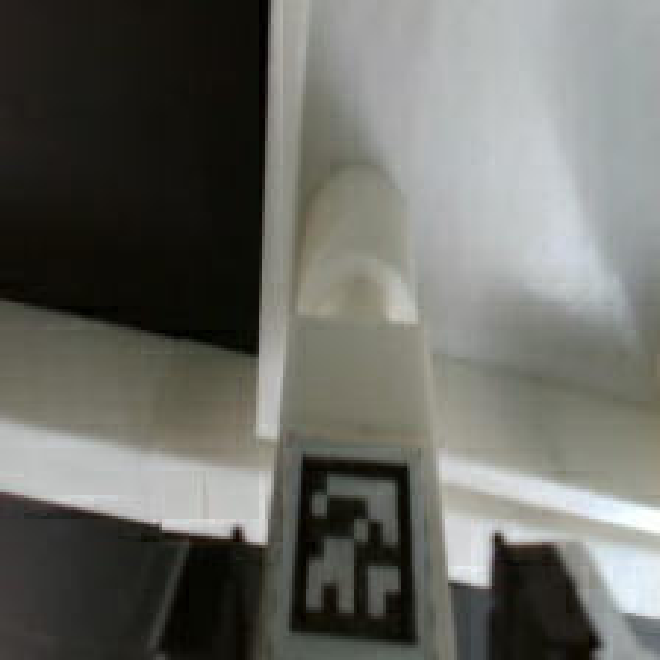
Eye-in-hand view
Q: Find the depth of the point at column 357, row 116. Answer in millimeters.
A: 129 millimeters
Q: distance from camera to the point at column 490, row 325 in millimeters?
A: 154 millimeters
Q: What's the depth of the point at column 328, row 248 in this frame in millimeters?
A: 104 millimeters
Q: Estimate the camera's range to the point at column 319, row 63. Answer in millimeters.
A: 124 millimeters
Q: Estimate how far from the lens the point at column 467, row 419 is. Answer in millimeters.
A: 153 millimeters
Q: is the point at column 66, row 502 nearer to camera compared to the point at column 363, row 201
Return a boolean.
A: false
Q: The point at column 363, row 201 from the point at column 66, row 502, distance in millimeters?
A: 111 millimeters
